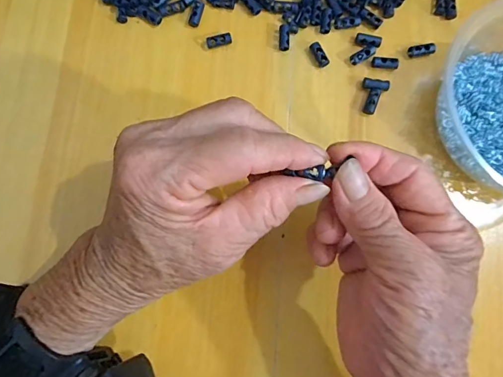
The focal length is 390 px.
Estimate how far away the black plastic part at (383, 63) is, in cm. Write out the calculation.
Edge pixels: (370, 61), (399, 64)
True span ~ 2.1 cm
Span in pixels = sqrt((399 - 370)**2 + (64 - 61)**2) = 29 px
Depth = focal length * true span / span in pixels = 390 * 2.1 / 29 = 28.2 cm
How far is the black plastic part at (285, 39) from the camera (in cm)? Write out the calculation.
Edge pixels: (284, 23), (284, 51)
True span ~ 2.1 cm
Span in pixels = 51 - 23 = 28 px
Depth = focal length * true span / span in pixels = 390 * 2.1 / 28 = 29.2 cm
